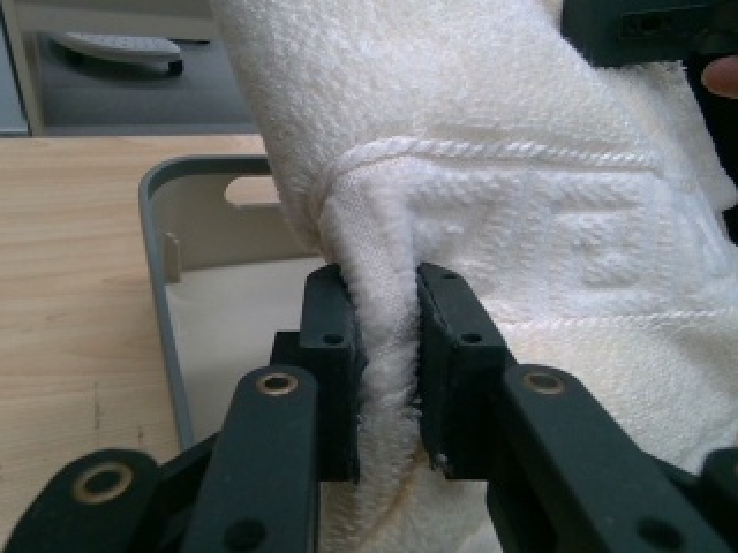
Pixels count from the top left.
- Less than 30 cm from the camera: is that where point [554, 243] is? Return a boolean.
= True
- Is point [506, 197] nearer the camera than point [130, 132], or is it the reverse?
= point [506, 197]
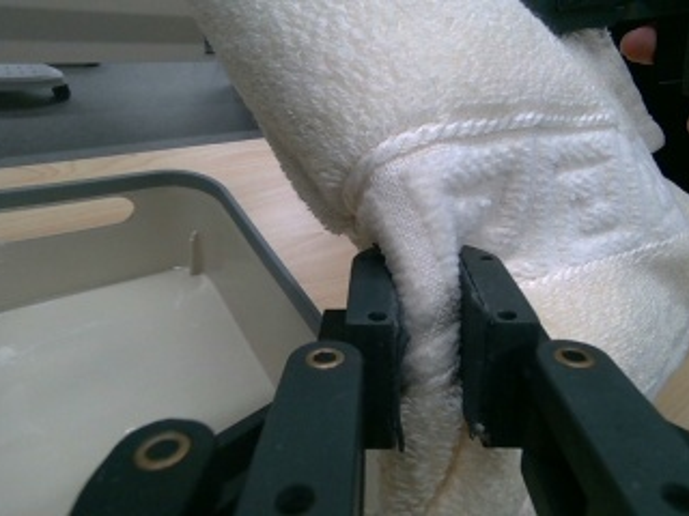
- Less than 100 cm from the camera: is that where point [250, 175] is? Return a boolean.
= True
- Is point [188, 390] nearer the camera than point [547, 130], or is it the reverse?
= point [547, 130]
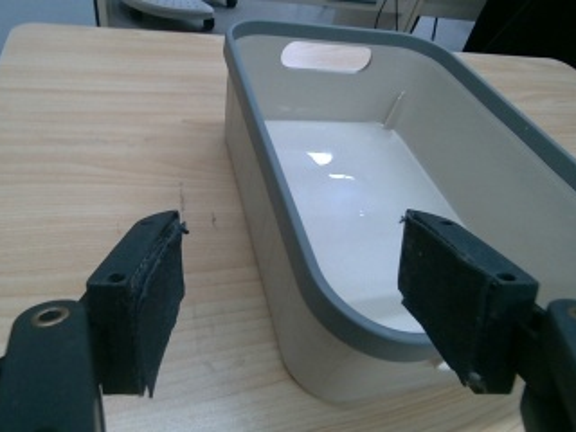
- Less than 100 cm from the camera: is that where point [193, 29] is? Return a boolean.
= False
- Is point [411, 384] nearer the camera than point [29, 146], or is it the reverse?
= point [411, 384]
